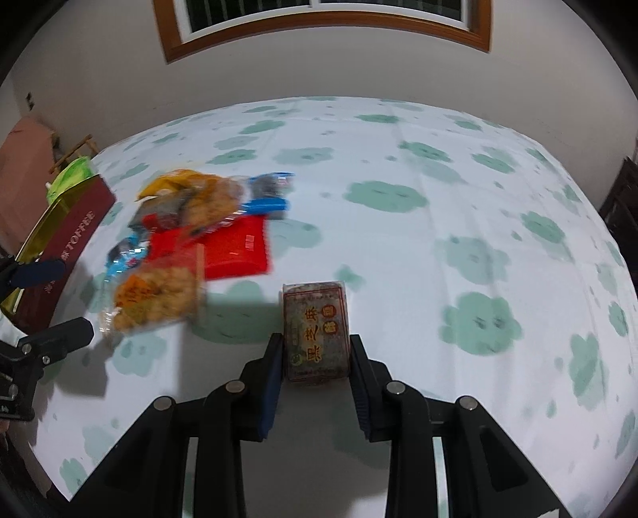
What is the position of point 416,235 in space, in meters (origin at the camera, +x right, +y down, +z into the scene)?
(0.077, -0.030, 0.172)

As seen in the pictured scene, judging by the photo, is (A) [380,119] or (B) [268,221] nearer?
(B) [268,221]

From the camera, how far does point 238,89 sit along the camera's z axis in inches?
34.73

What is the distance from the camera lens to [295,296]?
118 mm

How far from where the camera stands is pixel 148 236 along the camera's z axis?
185mm

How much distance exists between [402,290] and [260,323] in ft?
0.29

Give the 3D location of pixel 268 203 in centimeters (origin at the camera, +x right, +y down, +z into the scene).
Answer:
(-3.5, -5.5, 17.8)

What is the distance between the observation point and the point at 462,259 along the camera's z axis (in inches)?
6.17

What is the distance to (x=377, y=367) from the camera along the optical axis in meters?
0.09

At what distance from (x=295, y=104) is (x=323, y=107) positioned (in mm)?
60

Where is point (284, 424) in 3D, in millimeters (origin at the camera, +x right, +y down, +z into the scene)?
(-15, 76, 107)

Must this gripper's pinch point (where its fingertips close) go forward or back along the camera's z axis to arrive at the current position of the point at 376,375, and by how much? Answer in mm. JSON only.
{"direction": "back", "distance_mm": 44}

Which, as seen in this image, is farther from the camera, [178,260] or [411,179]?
[411,179]

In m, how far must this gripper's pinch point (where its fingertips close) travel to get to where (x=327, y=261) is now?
0.06

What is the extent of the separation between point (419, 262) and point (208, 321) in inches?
5.71

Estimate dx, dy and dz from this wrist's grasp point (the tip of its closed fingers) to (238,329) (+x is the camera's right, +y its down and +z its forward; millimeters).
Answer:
(-47, -4, 11)

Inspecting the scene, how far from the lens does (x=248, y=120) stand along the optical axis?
0.35m

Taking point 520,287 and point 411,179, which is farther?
point 411,179

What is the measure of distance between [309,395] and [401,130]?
1.122ft

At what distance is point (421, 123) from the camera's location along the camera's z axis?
1.007 feet

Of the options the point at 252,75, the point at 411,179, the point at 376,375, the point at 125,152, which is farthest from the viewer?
the point at 252,75

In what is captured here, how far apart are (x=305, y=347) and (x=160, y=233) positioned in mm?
164

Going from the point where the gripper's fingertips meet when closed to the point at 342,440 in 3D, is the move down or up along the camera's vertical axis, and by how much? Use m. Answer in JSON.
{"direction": "down", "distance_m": 0.045}

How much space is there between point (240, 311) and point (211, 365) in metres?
0.04

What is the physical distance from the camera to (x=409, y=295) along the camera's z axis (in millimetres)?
144

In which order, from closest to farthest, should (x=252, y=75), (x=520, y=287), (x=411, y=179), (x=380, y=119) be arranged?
(x=520, y=287), (x=411, y=179), (x=380, y=119), (x=252, y=75)

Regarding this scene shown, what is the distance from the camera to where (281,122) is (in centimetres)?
32.2
